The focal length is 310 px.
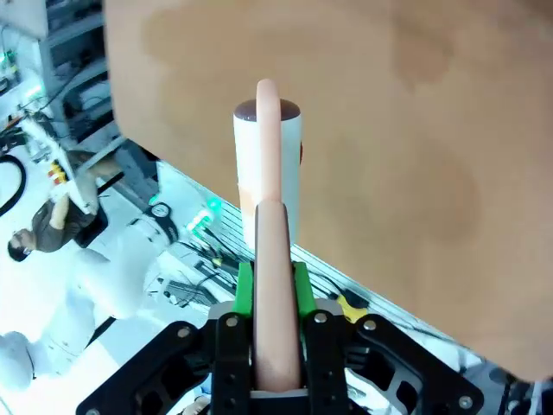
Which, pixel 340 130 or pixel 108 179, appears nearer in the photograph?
pixel 340 130

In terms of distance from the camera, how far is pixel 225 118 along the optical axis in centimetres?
48.7

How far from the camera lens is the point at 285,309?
110mm

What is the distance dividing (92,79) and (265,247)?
208.3 centimetres

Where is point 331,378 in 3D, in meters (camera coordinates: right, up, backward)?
(0.015, -0.047, -0.080)

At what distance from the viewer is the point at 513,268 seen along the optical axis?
0.352 meters

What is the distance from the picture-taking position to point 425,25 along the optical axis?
24.8 cm

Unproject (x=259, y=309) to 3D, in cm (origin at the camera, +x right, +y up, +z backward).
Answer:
(-0.6, -3.5, -11.0)

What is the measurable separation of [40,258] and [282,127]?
10.588ft

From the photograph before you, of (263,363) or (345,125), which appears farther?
(345,125)

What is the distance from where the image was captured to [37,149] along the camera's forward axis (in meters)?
1.707

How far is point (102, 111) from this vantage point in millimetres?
1641

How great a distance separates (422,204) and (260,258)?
0.325m

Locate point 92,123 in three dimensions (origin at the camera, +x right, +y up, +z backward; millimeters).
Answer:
(-1106, 540, -1608)

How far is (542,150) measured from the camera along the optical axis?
0.246 metres

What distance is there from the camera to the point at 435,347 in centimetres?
66.8

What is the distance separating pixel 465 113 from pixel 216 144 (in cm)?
40.2

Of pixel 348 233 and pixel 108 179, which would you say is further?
pixel 108 179

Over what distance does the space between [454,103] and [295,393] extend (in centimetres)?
32.2

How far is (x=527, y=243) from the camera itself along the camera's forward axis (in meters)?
0.319

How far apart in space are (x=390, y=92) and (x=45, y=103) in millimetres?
1570

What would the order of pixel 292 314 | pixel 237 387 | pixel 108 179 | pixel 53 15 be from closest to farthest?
pixel 237 387
pixel 292 314
pixel 53 15
pixel 108 179

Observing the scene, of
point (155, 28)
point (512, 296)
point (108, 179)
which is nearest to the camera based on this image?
point (512, 296)
